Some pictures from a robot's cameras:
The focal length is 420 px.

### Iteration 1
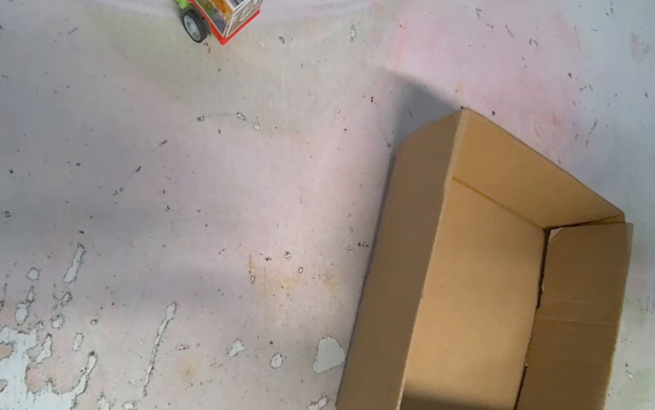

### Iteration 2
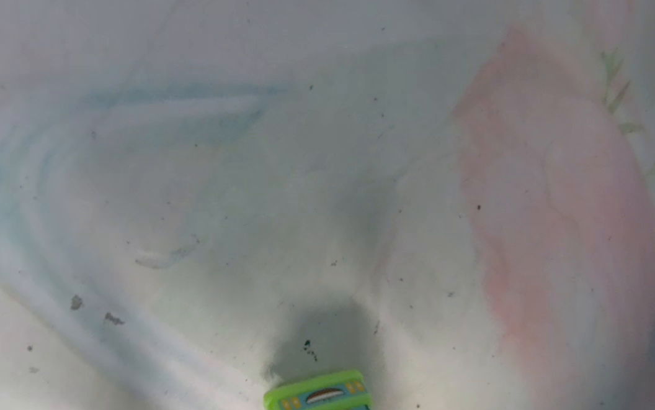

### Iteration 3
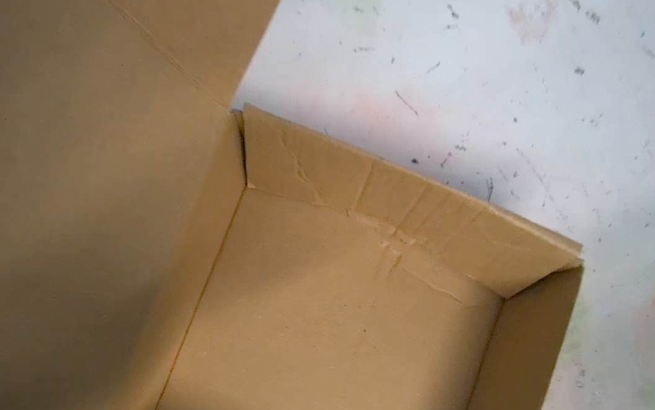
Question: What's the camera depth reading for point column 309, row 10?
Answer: 26.7 centimeters

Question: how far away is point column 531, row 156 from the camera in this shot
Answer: 25.7 centimeters

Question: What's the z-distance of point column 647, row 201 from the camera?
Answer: 25.7 centimeters

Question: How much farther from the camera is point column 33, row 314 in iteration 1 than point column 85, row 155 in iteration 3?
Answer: 2.4 centimeters

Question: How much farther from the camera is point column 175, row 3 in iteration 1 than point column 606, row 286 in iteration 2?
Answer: 5.5 centimeters

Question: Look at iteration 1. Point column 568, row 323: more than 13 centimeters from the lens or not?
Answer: Yes

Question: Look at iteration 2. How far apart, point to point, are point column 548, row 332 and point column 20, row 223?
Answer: 17.1 centimeters

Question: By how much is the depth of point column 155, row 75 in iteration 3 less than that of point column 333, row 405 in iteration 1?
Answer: 6.5 centimeters

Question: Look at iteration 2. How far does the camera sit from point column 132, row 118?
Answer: 10.0 centimeters

